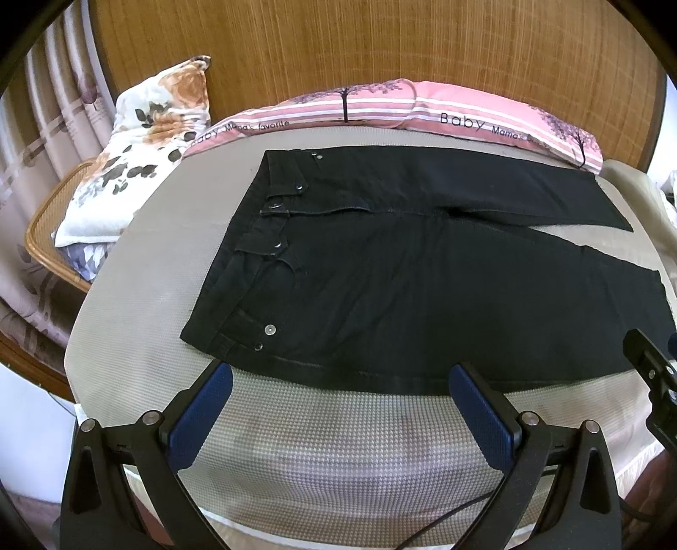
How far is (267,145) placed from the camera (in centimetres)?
45.7

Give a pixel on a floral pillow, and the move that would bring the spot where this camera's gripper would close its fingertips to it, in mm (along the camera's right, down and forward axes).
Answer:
[140, 140], offset (-586, -463, 373)

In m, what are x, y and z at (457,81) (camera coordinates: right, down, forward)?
(0.298, -0.516, 0.456)

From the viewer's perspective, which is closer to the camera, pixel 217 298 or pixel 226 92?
pixel 217 298

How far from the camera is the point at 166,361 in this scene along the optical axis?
0.216 metres

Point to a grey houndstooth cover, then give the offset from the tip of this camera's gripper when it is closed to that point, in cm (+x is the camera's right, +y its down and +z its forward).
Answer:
(339, 457), offset (0.0, 9.1, 3.0)

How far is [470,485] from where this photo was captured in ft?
0.438

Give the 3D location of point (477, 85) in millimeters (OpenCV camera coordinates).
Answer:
(352, -512, 446)

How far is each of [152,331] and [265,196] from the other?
0.226m

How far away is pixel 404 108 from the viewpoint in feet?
1.343

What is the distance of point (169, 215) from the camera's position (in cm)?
36.4

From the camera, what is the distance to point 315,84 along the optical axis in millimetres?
536

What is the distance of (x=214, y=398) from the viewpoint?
0.291ft

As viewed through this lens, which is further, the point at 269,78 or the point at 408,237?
the point at 269,78

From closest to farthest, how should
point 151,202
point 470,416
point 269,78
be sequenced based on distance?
point 470,416
point 151,202
point 269,78

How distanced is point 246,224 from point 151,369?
20.2cm

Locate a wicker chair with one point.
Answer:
(42,229)

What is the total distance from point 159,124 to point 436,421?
2.938 ft

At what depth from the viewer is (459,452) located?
0.151 metres

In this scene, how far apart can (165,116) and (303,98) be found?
43.6 centimetres
